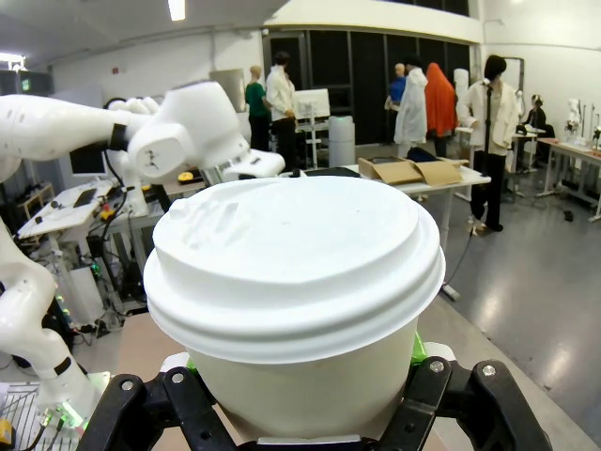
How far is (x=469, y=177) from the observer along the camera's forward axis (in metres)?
1.84

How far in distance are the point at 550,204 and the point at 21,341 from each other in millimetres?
5114

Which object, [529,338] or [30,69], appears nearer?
[529,338]

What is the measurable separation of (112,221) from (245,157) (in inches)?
69.58

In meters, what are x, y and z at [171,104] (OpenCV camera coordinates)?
(-0.180, -0.179, 0.433)

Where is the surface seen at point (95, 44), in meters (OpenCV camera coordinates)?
(-3.445, -3.166, 4.405)

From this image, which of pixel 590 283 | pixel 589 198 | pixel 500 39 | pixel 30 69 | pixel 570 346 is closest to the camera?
pixel 570 346

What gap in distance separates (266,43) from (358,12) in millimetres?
1877

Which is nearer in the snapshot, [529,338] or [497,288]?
[529,338]

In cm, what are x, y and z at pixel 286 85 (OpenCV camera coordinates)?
(-16.7, -183.3, 398.4)

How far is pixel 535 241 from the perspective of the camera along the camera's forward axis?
287.4 centimetres

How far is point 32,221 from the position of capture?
76.58 inches

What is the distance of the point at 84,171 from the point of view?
2.65 metres

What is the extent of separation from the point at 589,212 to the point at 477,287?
110.79 inches

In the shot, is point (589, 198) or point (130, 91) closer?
point (589, 198)

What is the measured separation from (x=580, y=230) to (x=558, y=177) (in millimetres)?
1685

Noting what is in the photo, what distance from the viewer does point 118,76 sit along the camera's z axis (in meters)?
5.09

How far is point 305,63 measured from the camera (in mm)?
5992

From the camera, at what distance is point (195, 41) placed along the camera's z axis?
5273mm

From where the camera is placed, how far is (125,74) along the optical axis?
5.12m

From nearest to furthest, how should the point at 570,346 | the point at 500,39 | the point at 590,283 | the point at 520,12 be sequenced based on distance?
the point at 570,346 < the point at 590,283 < the point at 520,12 < the point at 500,39

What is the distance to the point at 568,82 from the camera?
4215 mm

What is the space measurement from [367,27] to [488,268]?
5.43 meters
